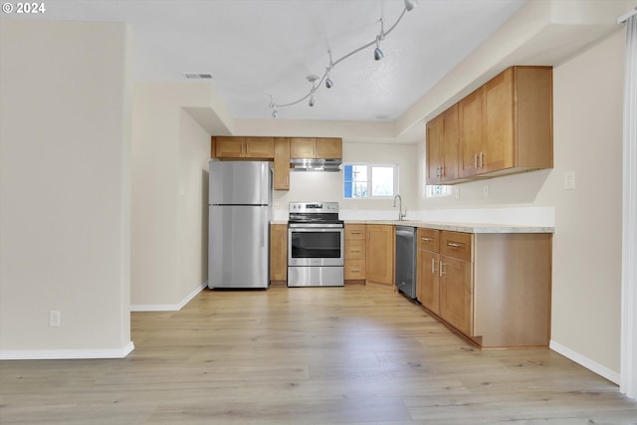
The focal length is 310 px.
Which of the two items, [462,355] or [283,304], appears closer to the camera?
[462,355]

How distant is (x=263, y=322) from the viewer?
2.94m

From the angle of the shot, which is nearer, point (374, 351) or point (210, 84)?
point (374, 351)

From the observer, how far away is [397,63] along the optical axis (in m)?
2.89

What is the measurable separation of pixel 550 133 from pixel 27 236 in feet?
12.7

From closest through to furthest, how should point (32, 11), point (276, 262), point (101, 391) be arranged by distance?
1. point (101, 391)
2. point (32, 11)
3. point (276, 262)

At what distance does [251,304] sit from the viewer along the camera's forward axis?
359 cm

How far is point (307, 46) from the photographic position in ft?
8.52

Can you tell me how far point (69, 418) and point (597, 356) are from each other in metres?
3.06

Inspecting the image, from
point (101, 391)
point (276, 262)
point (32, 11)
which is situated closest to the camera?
point (101, 391)

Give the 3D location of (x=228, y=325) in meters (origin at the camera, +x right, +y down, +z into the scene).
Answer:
(-0.82, 1.04, 2.86)

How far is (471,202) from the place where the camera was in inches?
138

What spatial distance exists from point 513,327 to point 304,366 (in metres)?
1.61

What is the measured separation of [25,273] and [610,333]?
12.6ft

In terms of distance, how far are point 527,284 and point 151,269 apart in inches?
136

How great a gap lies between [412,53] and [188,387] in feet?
9.84

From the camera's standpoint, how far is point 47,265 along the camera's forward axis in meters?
2.17

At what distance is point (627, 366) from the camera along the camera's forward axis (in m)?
1.75

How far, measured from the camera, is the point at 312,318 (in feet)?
10.00

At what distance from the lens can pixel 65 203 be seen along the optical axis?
86.0 inches

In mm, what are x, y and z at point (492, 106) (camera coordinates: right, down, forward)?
(1447, -887, 2609)

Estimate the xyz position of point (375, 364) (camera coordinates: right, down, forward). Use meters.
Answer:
(0.38, 1.02, 2.11)

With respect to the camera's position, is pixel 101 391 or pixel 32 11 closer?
pixel 101 391
